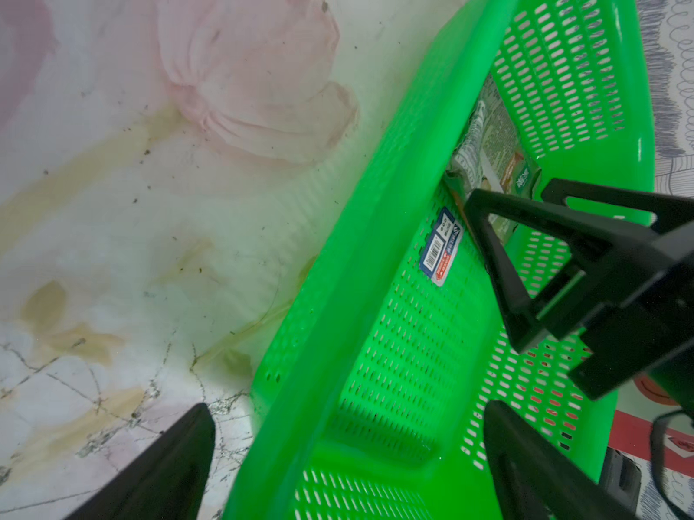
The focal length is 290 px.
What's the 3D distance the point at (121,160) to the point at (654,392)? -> Just about 16.1 inches.
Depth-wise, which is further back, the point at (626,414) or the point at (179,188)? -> The point at (626,414) sits farther back.
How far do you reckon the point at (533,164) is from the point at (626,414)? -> I'd say 9.2 inches.
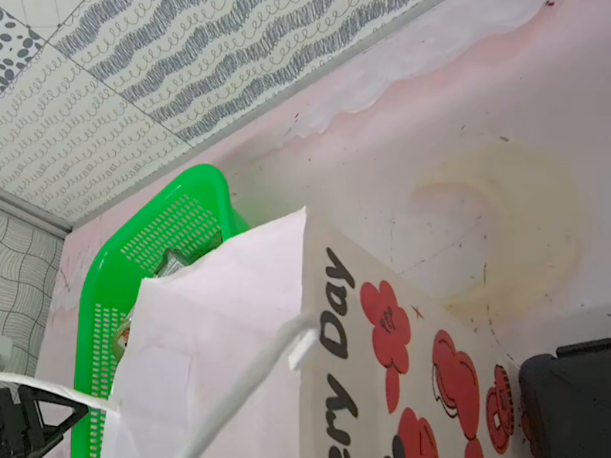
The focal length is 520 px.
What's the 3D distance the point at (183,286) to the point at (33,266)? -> Just about 33.4 inches.
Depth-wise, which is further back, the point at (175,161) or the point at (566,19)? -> The point at (175,161) sits farther back.
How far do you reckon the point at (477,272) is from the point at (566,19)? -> I'd say 8.8 inches.
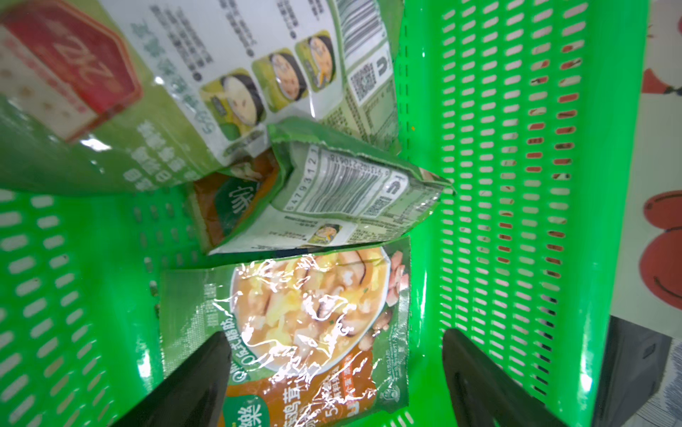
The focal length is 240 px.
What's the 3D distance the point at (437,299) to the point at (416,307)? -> Just about 0.7 inches.
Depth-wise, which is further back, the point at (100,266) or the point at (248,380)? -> The point at (248,380) sits farther back.
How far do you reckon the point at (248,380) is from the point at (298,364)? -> I'd say 1.1 inches.
